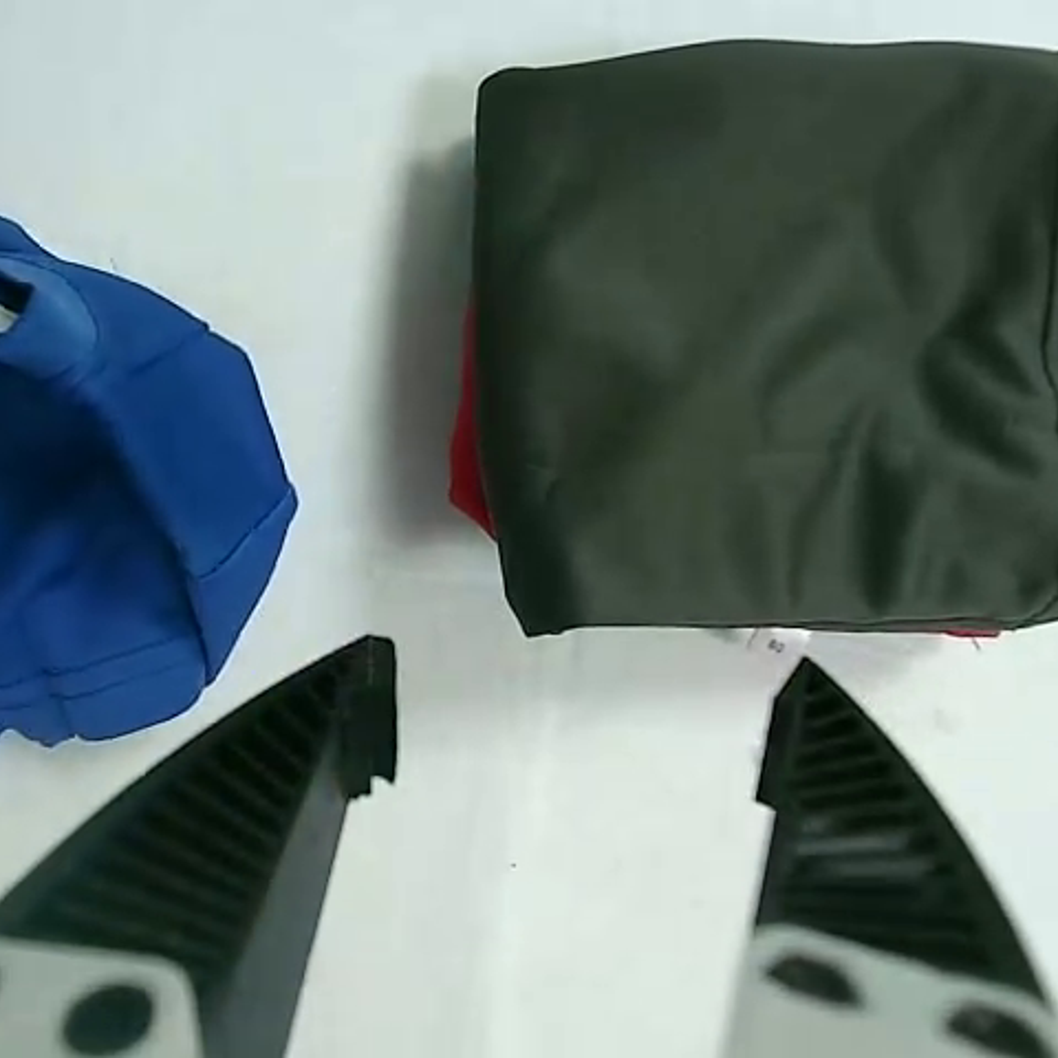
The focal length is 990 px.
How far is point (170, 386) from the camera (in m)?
0.232
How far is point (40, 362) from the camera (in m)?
0.221
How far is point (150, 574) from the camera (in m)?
0.249
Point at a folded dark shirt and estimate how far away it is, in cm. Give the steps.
Location: (781, 331)
Endpoints: (801, 42), (804, 626)
Size in the image = √((804 − 801)² + (626 − 42)²) = 584 px
Physical size ≈ 15.1 cm
Distance from the camera = focal length × physical size / size in the image = 990 × 15.1 / 584 = 25.6 cm
